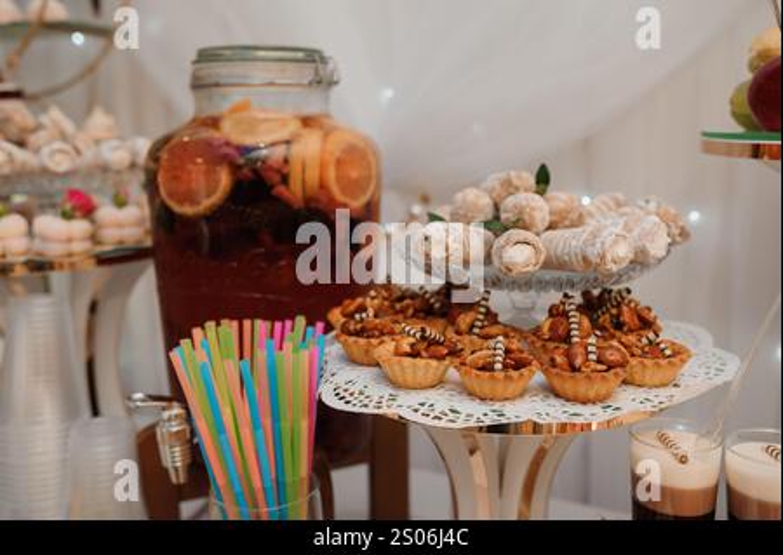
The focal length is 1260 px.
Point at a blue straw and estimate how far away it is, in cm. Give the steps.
Pixel: (275, 421)
Edge pixels: (268, 340), (284, 517)
Span in the image = √((284 − 268)² + (517 − 340)²) = 178 px
Physical span ≈ 14.5 cm
Depth = focal length × physical span ÷ span in the image = 1260 × 14.5 ÷ 178 = 102.6 cm
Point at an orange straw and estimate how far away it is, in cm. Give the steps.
Pixel: (206, 439)
Edge pixels: (173, 352), (235, 517)
Span in the image = √((235 − 173)² + (517 − 352)²) = 176 px
Physical span ≈ 14.5 cm
Depth = focal length × physical span ÷ span in the image = 1260 × 14.5 ÷ 176 = 103.8 cm
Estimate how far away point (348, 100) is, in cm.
134.8
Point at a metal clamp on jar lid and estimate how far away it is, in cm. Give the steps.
Pixel: (263, 66)
Edge pixels: (194, 66), (336, 68)
Span in the image = √((336 − 194)² + (68 − 66)²) = 142 px
Physical span ≈ 13.3 cm
Depth = focal length × physical span ÷ span in the image = 1260 × 13.3 ÷ 142 = 118.0 cm
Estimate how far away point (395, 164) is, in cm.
136.3
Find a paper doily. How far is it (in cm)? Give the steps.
Pixel: (533, 402)
Edge pixels: (327, 402), (731, 378)
Span in the image = √((731 − 327)² + (402 − 378)²) = 405 px
Physical span ≈ 30.5 cm
Depth = focal length × physical span ÷ span in the image = 1260 × 30.5 ÷ 405 = 94.9 cm
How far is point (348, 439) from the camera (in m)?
1.273
